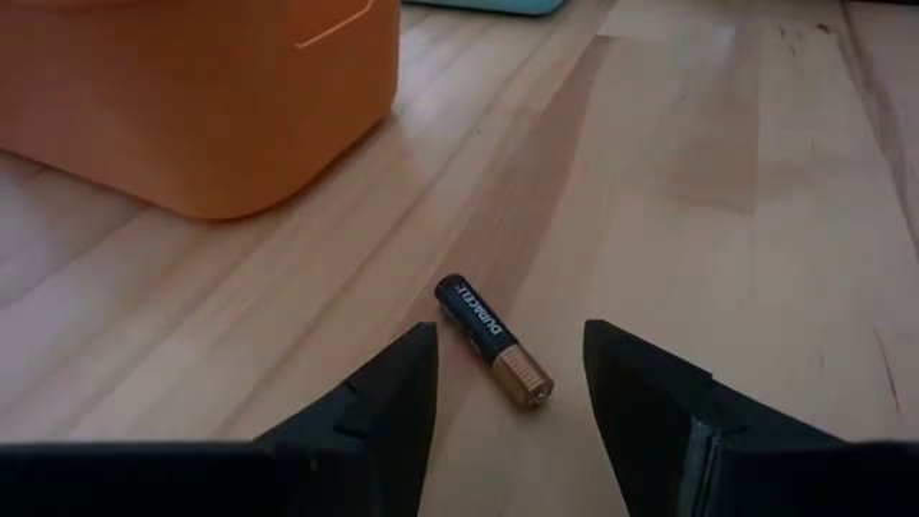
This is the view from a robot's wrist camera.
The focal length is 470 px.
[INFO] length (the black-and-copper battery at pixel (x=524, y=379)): 43 mm.
